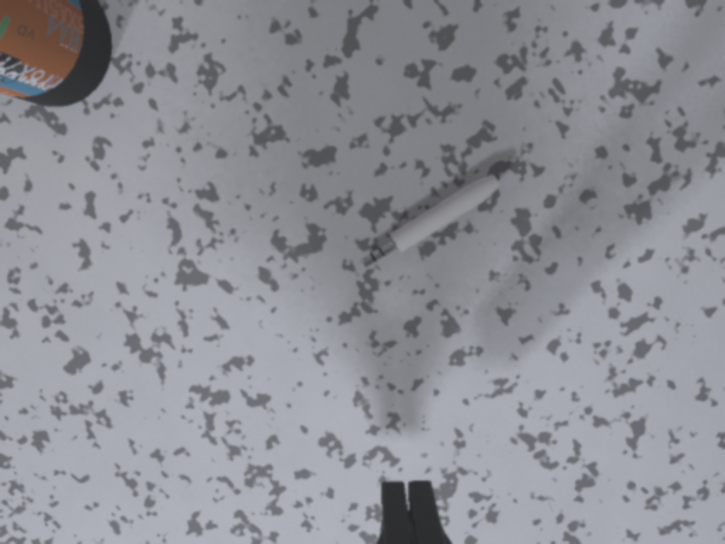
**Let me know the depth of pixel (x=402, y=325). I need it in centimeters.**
16.1 centimeters

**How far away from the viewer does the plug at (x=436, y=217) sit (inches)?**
5.8 inches

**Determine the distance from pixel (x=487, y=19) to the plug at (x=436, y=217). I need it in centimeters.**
6.8 centimeters

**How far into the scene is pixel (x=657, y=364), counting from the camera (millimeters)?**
160 millimeters

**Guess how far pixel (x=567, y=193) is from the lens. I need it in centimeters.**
15.2 centimeters

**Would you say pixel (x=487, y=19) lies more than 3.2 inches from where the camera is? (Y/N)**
Y

